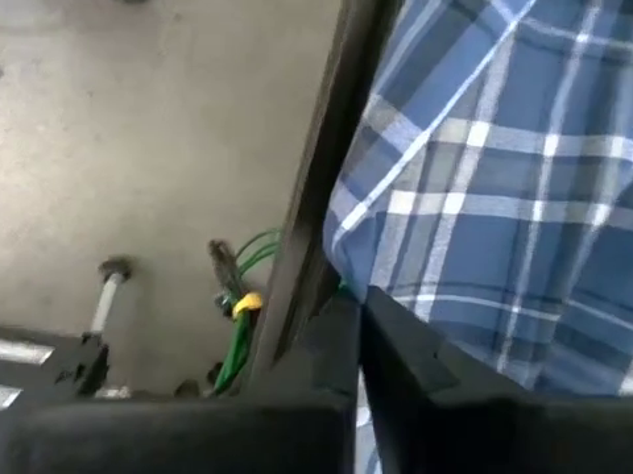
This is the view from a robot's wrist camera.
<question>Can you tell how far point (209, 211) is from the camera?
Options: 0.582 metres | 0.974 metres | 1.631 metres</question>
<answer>0.974 metres</answer>
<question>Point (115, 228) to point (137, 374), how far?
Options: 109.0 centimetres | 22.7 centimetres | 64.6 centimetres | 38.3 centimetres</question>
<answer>38.3 centimetres</answer>
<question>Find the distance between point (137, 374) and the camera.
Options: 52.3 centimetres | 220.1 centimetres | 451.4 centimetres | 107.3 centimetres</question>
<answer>107.3 centimetres</answer>
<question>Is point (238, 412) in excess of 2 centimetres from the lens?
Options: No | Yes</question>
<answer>Yes</answer>
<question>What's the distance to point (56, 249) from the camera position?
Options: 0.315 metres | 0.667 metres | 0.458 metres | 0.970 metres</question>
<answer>0.970 metres</answer>
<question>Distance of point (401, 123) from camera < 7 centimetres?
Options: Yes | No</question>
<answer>No</answer>
